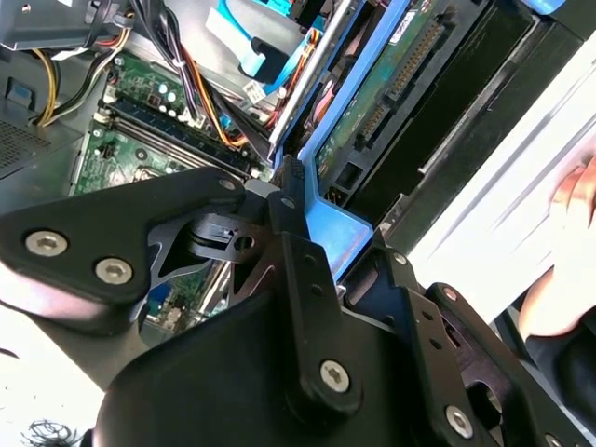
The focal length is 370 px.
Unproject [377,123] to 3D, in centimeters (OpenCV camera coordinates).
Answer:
(3.0, -3.6, 13.5)

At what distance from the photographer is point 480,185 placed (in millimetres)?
389

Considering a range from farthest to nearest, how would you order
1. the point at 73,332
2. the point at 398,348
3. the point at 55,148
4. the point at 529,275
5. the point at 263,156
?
the point at 529,275
the point at 55,148
the point at 263,156
the point at 398,348
the point at 73,332

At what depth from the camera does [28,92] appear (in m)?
0.34

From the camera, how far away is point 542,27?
0.549ft

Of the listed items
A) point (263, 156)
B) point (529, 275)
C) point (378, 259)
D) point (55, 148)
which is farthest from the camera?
point (529, 275)

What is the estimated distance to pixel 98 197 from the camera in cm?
8.0

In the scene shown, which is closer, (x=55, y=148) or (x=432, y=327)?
(x=432, y=327)

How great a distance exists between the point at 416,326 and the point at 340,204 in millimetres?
70

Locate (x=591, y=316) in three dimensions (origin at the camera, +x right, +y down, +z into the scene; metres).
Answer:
(0.388, 0.125, 0.479)

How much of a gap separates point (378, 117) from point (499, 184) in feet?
1.03

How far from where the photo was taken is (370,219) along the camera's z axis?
0.15 meters

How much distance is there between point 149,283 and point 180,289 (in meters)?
0.40

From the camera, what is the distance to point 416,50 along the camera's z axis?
0.12 metres

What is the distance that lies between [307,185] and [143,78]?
26.0 centimetres

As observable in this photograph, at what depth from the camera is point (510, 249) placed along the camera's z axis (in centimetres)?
42.5

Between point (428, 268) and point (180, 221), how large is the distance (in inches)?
15.74

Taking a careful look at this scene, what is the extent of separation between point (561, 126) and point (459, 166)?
0.803ft

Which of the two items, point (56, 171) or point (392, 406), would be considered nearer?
point (392, 406)

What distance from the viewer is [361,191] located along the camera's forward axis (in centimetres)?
14.5

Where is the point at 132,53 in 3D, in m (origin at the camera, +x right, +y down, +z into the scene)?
(-0.146, -0.149, 0.325)

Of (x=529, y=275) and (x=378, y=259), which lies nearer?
(x=378, y=259)

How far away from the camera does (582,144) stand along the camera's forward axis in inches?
14.40
